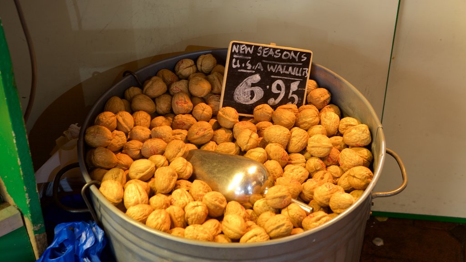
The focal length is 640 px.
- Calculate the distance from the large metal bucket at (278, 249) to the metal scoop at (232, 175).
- Roughly 17.1 centimetres.
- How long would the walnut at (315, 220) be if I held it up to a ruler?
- Roughly 3.9 centimetres.
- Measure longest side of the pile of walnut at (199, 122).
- Roughly 45.5 centimetres.
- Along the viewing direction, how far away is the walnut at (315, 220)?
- Roughly 89.5 centimetres.
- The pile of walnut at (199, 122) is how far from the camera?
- Roughly 105.2 centimetres.
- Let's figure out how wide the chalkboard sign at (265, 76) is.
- Roughly 15.2 centimetres.
